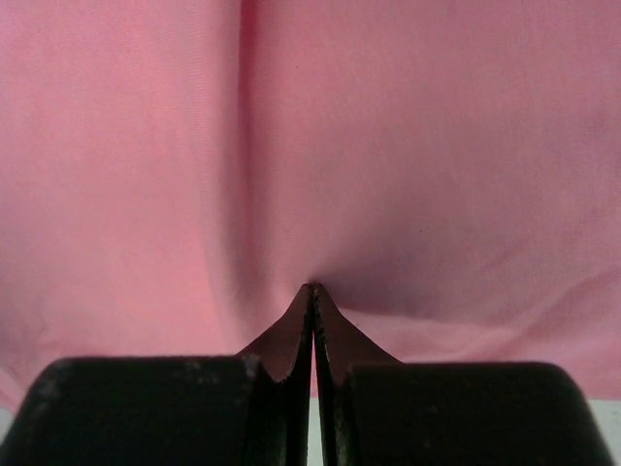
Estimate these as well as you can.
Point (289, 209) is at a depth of 5.1 inches.
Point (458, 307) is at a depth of 5.2 inches.
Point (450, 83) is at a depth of 3.7 inches.
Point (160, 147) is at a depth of 5.2 inches.
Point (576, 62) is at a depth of 3.3 inches.
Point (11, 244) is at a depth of 7.3 inches.
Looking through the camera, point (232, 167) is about 5.0 inches away.
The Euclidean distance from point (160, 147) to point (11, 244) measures 4.6 inches.
